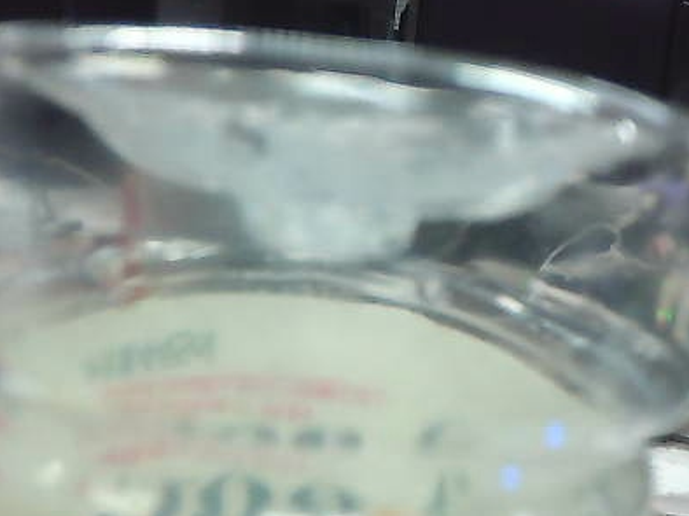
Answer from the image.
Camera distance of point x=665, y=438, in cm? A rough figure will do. 52
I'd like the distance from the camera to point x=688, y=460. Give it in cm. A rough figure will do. 48
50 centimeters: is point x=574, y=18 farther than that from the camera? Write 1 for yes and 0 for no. 1
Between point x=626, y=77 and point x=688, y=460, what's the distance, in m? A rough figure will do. 0.88
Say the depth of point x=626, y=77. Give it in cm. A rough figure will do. 123
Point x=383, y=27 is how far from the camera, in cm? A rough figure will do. 117
